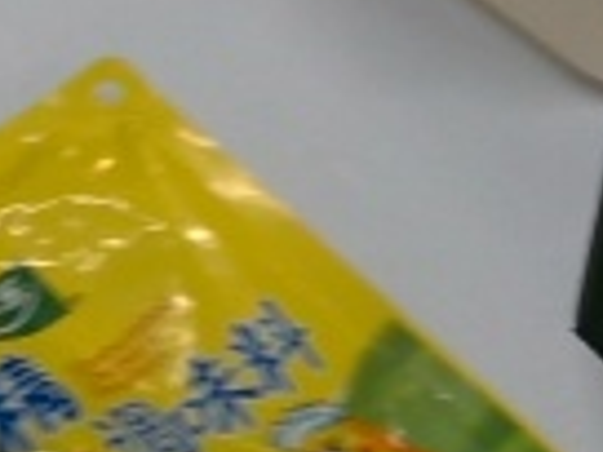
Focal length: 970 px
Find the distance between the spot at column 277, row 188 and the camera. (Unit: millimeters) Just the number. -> 273
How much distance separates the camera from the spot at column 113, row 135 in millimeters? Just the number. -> 247
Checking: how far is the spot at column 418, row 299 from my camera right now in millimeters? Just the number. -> 261
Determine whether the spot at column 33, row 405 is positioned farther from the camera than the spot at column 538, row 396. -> no
